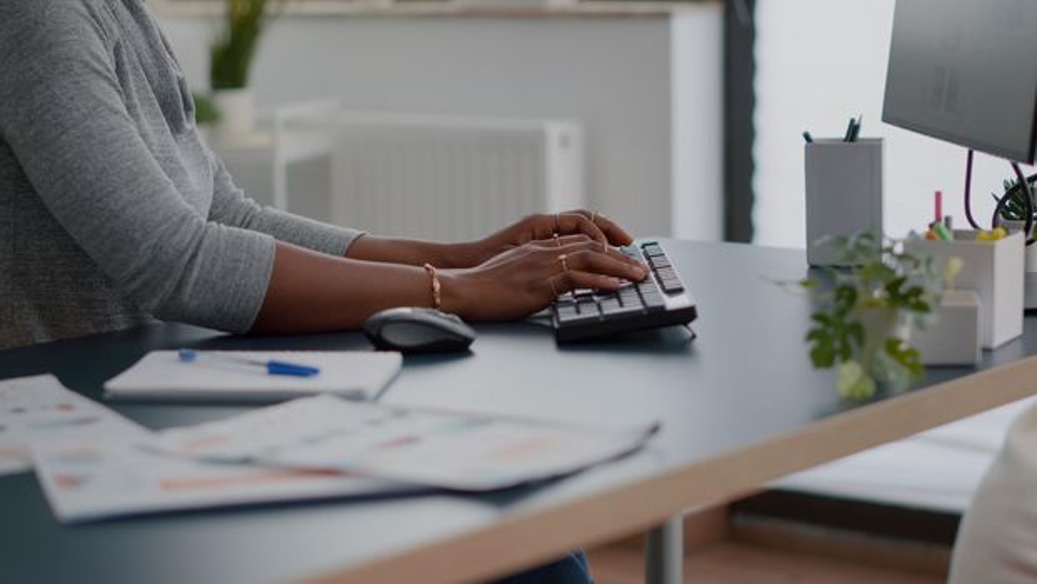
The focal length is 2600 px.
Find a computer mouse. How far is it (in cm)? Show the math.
Position in the image: (417, 331)
Edges: (364, 327), (474, 334)
Size in pixels = sqrt((474 - 364)^2 + (334 - 327)^2) = 110 px
True size: about 9.1 cm
Depth = focal length * true size / size in pixels = 2600 * 9.1 / 110 = 215.1 cm
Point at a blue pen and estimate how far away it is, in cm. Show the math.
Position in the image: (245, 361)
Edges: (177, 352), (319, 372)
Size in pixels = sqrt((319 - 177)^2 + (372 - 352)^2) = 143 px
True size: about 11.4 cm
Depth = focal length * true size / size in pixels = 2600 * 11.4 / 143 = 207.3 cm
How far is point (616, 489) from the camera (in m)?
1.760
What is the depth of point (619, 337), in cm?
221.0
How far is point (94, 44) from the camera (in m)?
2.255
